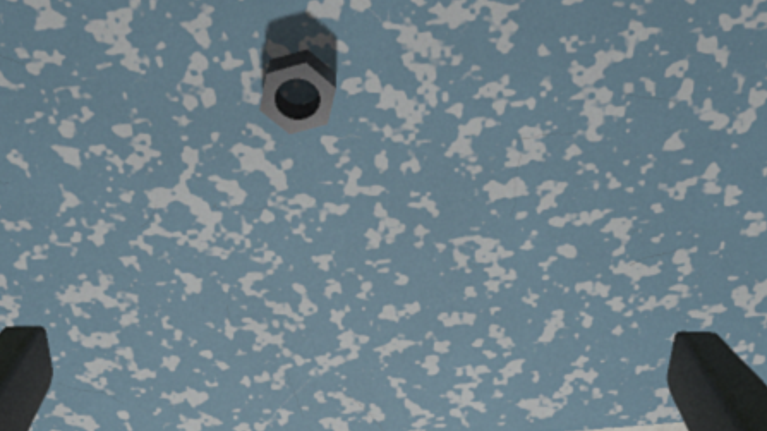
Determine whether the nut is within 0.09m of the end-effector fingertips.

No.

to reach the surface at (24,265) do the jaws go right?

No.

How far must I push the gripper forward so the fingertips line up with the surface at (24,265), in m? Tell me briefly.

About 0.195m along the axis.

